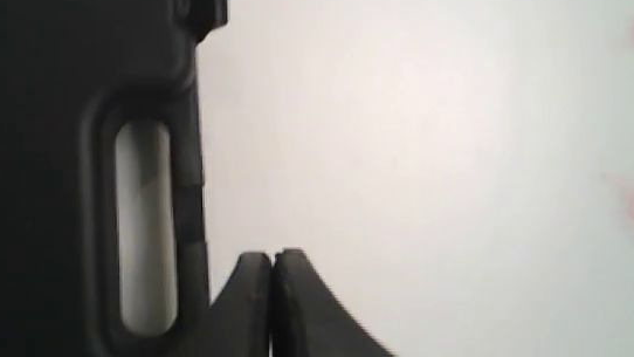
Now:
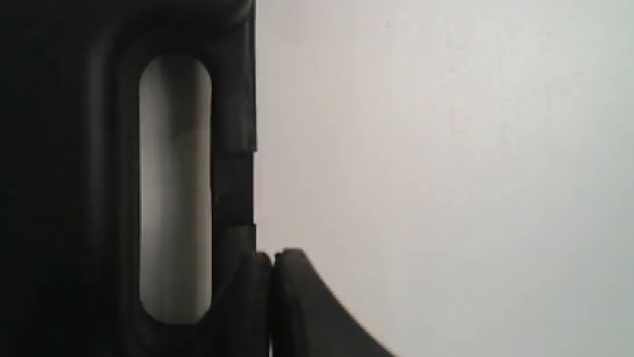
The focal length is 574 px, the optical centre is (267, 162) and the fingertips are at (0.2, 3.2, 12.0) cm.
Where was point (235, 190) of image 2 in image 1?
[192, 216]
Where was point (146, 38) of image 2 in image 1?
[119, 106]
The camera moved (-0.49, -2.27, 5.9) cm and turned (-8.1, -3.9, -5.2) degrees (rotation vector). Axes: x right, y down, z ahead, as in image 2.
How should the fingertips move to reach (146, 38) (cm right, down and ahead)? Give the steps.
In image 1: (119, 106)
Lens distortion: small
With the camera's turn undone = (119, 106) rotated by (8.1, 3.9, 5.2) degrees = (166, 12)
Disparity in y = 12 - 38 = -26 px
Pixels from centre = 12 - 162 = -150 px
Depth = (focal length × move down - pixels from centre × move ahead) / disparity = (574 × (-2.27) - (-150) × 5.9) / (-26) = (-1302.98 - (-885)) / (-26) = -417.98 / (-26) = 16.1 cm
Right of the camera = (x - centre x) × depth / focal length = (146 - 267) × 16.1 / 574 = -3.4 cm
Down from the camera = (y - centre y) × depth / focal length = (38 - 162) × 16.1 / 574 = -3.5 cm
From the fingertips = (right, down, depth) - fingertips = (-3.4, -3.5, 16.1) - (0.2, 3.2, 12.0) = (-3.6, -6.7, 4.1) cm
Between the fingers? no
